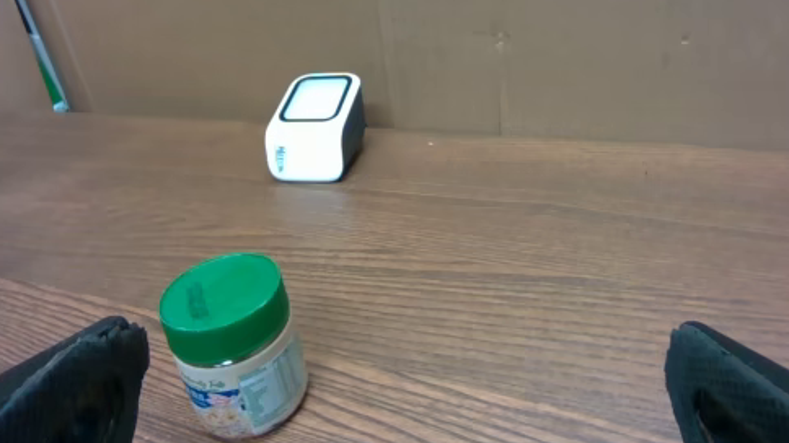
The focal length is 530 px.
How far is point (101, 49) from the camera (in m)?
0.892
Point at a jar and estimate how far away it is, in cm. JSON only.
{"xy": [227, 318], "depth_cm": 26.3}
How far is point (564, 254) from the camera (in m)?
0.419
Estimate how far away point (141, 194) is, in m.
0.599
